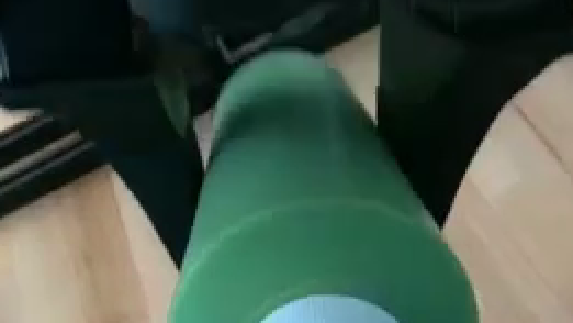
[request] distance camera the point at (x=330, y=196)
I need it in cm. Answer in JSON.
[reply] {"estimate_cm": 10.6}
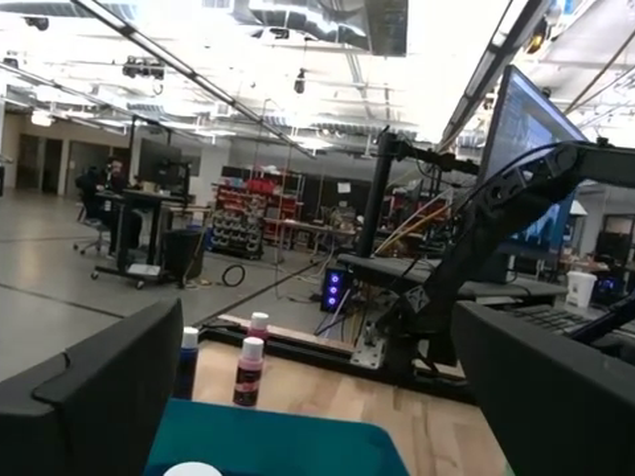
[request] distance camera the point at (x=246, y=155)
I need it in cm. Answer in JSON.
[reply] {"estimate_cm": 475.9}
